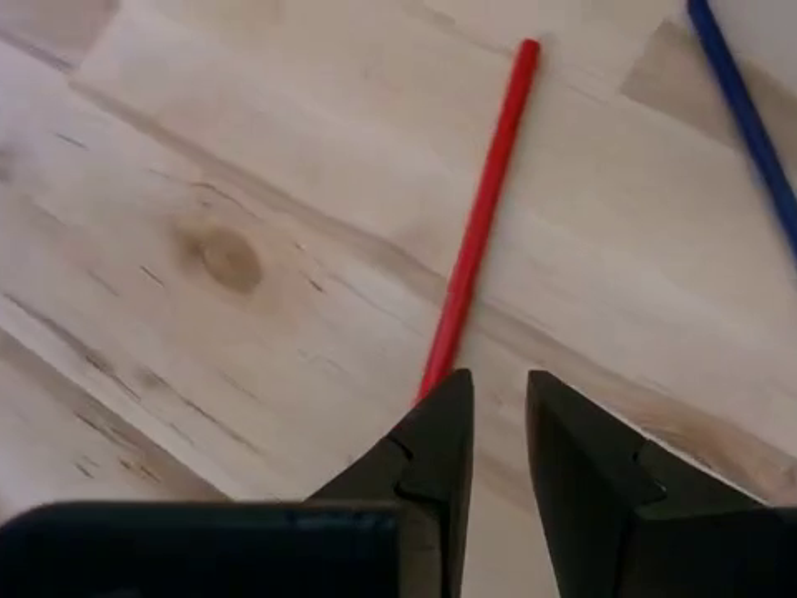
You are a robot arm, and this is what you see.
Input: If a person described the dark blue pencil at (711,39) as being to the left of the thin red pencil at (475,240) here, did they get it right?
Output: No.
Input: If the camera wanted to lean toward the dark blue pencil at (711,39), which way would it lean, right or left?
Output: Right.
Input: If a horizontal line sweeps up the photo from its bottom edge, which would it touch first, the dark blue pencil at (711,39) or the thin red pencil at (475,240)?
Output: The thin red pencil.
